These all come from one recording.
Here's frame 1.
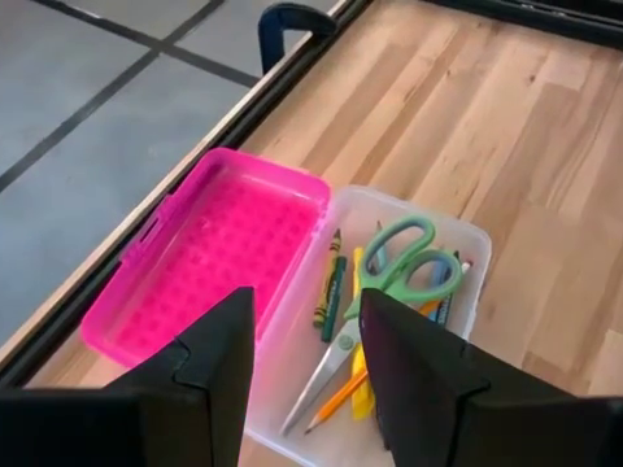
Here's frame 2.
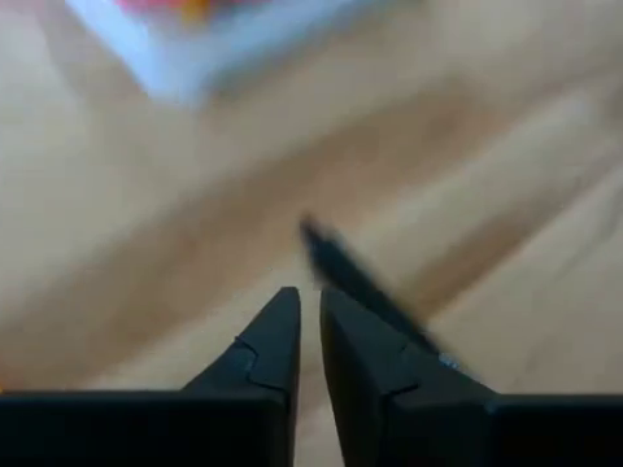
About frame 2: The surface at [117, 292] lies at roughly 5 inches from the camera.
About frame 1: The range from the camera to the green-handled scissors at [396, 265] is 13 inches.
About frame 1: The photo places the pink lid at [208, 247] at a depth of 15 inches.
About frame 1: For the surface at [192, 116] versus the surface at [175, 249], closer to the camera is the surface at [175, 249].
